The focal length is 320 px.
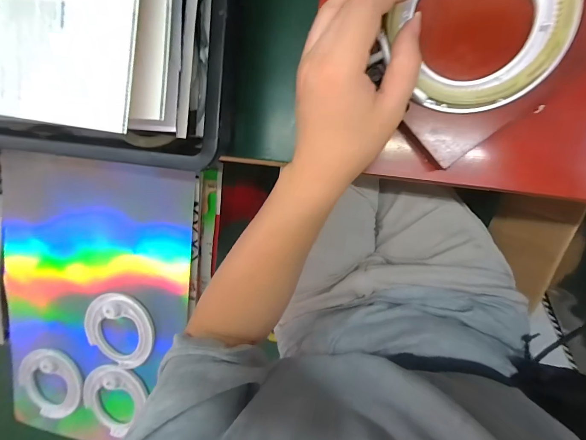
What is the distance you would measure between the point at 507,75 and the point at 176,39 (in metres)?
0.258

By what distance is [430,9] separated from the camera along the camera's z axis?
0.252m

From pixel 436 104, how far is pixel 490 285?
314 mm

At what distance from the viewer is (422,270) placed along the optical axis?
0.450 m

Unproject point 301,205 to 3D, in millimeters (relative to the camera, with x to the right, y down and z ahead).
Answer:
(7, -13, 276)

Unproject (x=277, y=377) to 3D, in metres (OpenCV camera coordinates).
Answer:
(-0.018, 0.176, 0.355)

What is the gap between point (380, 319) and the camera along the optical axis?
411 millimetres

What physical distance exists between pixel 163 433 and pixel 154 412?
0.075ft

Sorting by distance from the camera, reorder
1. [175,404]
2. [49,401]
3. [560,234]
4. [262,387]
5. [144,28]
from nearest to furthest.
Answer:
[144,28], [175,404], [262,387], [49,401], [560,234]

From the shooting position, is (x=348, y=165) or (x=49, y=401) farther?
(x=49, y=401)

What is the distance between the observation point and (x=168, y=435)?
10.04 inches

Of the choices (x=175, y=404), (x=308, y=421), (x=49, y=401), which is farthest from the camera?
(x=49, y=401)

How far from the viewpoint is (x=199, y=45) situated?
302mm

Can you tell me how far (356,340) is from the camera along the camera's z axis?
1.330 feet

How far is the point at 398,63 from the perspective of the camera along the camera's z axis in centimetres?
23.2

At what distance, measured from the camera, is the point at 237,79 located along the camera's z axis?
0.355m

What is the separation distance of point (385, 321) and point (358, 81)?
302 mm

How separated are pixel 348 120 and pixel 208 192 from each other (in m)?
0.426

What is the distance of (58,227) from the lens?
2.385ft

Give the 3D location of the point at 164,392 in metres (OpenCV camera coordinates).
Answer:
(-0.116, 0.155, 0.287)

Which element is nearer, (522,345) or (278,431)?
(278,431)

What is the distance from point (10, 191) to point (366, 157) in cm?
71.1

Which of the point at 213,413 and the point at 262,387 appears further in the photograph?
the point at 262,387
